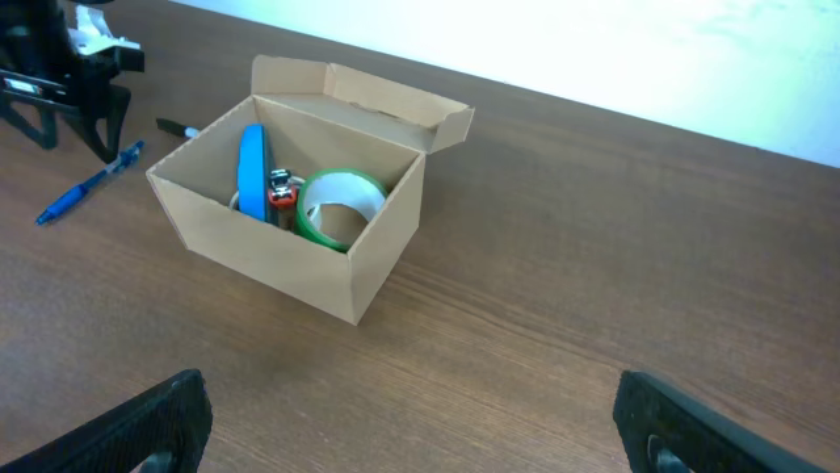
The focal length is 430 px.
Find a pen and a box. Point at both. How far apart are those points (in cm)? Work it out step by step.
Pen: at (129, 155), depth ≈ 49.5 cm
Box: at (345, 118), depth ≈ 43.6 cm
Difference in the image plane ≈ 26.6 cm
Depth difference = 49.5 - 43.6 = 5.9 cm
Straight-line distance = √(difference in the image plane² + depth difference²) = √(26.6² + 5.9²) = 27.2 cm
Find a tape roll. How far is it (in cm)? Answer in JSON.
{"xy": [348, 188], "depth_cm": 41.9}
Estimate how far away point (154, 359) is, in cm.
34.8
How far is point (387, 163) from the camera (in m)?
0.41
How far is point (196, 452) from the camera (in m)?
0.09
